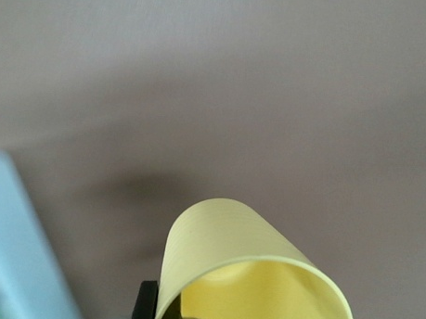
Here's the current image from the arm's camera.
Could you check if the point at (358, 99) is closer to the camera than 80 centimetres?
yes
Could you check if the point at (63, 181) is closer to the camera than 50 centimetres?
yes
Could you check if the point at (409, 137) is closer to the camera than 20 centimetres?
no
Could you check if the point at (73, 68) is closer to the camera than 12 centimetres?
no
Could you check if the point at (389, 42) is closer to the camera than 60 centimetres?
yes
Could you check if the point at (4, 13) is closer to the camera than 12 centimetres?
no
